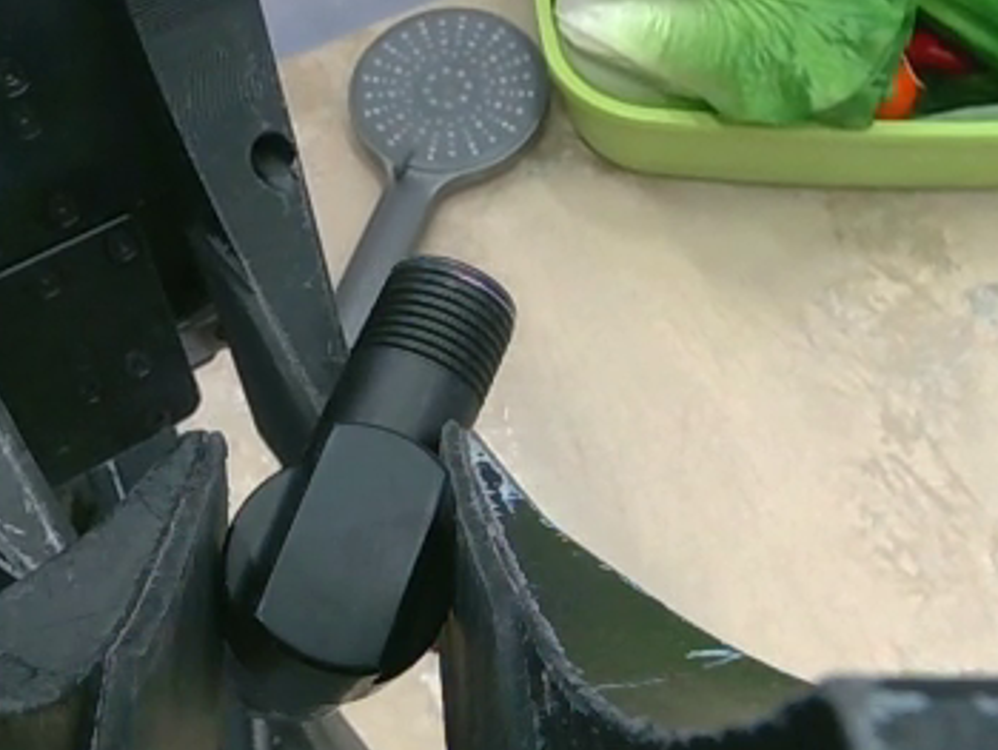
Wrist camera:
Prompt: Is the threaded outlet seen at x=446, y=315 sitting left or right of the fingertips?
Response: Right, as far as I can tell.

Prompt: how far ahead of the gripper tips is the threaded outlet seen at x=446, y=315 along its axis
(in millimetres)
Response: Looks like 18 mm.

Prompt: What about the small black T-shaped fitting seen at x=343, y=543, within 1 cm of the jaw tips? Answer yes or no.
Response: No.

